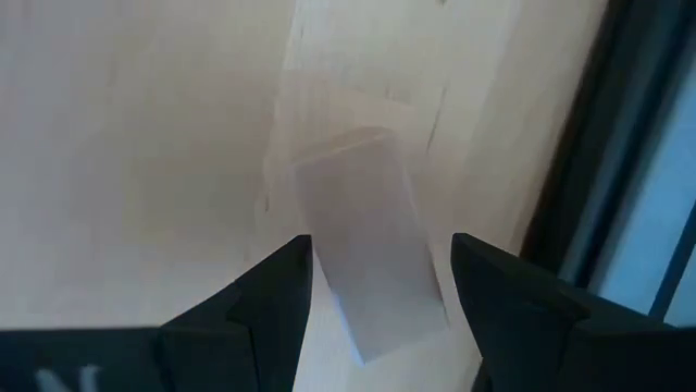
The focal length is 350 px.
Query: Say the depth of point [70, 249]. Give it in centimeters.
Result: 11.0
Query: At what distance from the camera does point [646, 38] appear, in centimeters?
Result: 11.0
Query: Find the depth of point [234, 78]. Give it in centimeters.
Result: 10.7
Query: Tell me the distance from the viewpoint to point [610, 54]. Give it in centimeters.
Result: 11.7
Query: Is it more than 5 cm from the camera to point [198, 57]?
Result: Yes
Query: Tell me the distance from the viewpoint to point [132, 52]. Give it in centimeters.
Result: 10.2
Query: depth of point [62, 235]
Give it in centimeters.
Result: 10.9
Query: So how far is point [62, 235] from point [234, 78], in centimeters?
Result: 7.3
